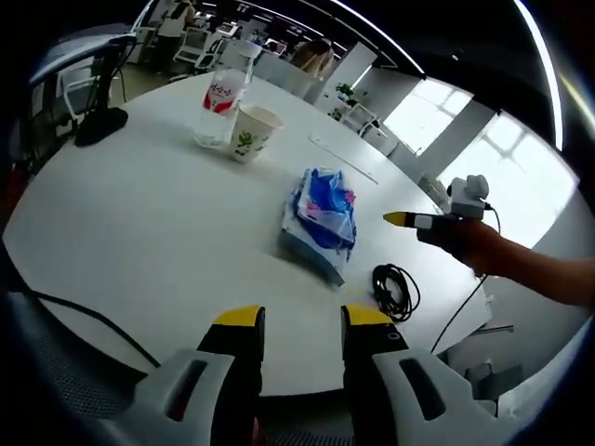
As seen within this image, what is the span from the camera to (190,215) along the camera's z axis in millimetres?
188

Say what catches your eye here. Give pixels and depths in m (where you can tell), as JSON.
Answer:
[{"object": "thin white strip", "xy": [342, 158], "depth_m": 0.593}, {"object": "blue tissue packet", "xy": [321, 216], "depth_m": 0.279}, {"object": "paper cup", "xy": [250, 130], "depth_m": 0.248}, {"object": "dark cable", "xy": [94, 315]}, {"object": "clear water bottle", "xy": [221, 98]}, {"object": "round white table", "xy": [140, 232], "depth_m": 0.141}]

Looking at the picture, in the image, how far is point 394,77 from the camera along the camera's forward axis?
3830 mm

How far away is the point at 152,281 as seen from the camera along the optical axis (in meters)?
0.126

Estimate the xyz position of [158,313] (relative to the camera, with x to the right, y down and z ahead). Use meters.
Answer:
(-0.117, 0.074, 0.114)

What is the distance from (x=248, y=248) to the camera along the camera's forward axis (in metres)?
0.208

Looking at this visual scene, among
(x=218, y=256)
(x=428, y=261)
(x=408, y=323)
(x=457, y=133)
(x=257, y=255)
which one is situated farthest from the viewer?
(x=457, y=133)

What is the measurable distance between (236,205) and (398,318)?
296mm

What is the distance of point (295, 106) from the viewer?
0.725 m

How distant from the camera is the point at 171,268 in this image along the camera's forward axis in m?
0.145

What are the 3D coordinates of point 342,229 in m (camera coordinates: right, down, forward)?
(0.058, 0.012, 0.287)

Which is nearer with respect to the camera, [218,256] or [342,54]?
[218,256]

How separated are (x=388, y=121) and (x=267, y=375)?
4822 mm

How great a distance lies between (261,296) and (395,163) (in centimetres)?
168.8

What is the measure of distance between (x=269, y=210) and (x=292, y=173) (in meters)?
0.125

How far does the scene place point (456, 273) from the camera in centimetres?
66.6

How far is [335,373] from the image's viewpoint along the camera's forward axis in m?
0.161

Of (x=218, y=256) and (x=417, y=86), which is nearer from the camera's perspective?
(x=218, y=256)
